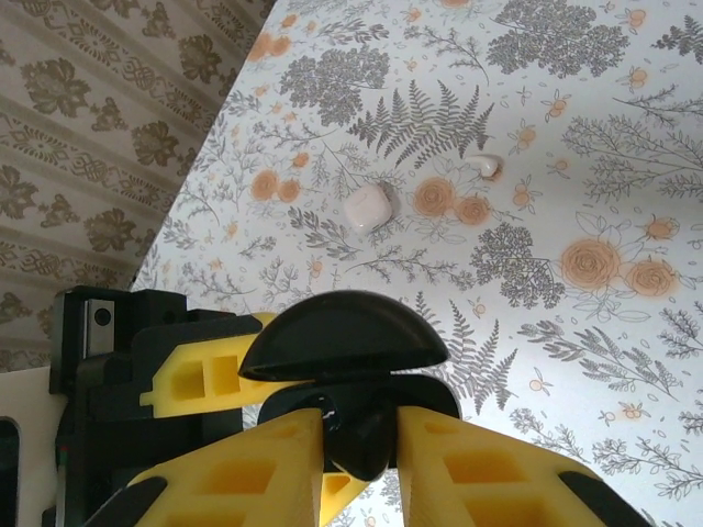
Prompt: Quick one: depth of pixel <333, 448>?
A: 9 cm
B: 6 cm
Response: A

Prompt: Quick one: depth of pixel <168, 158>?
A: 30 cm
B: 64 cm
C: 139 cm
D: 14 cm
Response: B

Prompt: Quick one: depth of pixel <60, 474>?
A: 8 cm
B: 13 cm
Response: B

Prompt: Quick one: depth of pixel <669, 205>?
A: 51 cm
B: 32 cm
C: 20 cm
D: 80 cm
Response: B

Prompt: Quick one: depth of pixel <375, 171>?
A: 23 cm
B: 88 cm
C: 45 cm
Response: C

